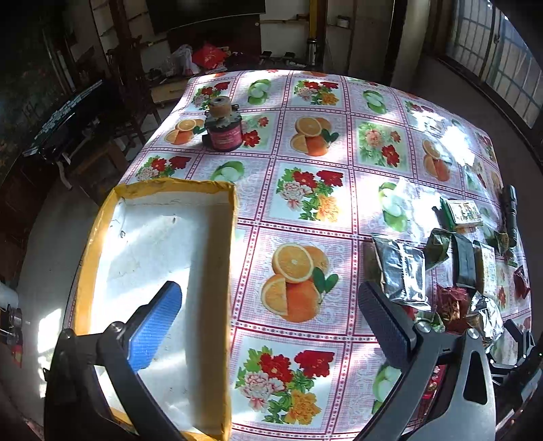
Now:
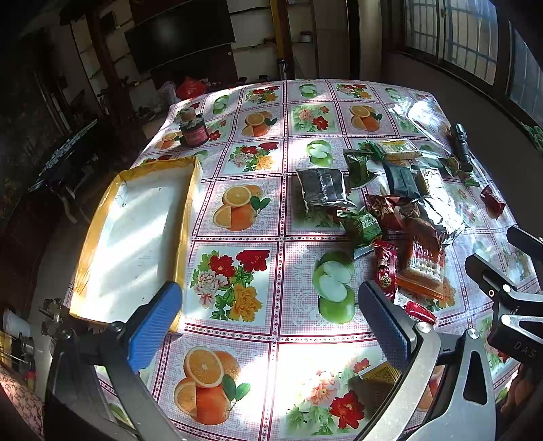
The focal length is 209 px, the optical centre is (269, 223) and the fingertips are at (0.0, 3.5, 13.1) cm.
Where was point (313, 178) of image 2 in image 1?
[395, 261]
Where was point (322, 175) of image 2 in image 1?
[404, 259]
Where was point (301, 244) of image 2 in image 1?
[369, 347]
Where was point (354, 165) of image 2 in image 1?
[437, 248]
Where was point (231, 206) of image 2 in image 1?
[286, 279]
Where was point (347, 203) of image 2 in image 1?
[425, 304]
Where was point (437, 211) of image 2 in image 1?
[491, 321]
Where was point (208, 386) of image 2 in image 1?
out of view
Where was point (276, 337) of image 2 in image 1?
[329, 435]
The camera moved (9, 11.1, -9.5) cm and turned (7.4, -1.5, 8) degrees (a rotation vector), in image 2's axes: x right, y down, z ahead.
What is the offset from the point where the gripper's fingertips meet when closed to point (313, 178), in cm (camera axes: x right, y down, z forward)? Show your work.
In image 1: (395, 261)
Lens distortion: too large to triangulate
Depth by eye ≈ 28.6 cm
Right of the camera ≈ 6.2 cm
Down from the camera ≈ -6.4 cm
Offset = (right, down, depth) − fingertips = (6.2, -6.4, 28.6) − (0.0, 3.5, 13.1) = (6.2, -9.9, 15.5) cm
Between the fingers? no
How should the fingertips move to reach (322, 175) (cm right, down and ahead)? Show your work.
In image 1: (404, 259)
Lens distortion: too large to triangulate
Depth by eye ≈ 28.5 cm
Right of the camera ≈ 7.5 cm
Down from the camera ≈ -6.8 cm
Offset = (right, down, depth) − fingertips = (7.5, -6.8, 28.5) − (0.0, 3.5, 13.1) = (7.5, -10.3, 15.4) cm
Between the fingers? no
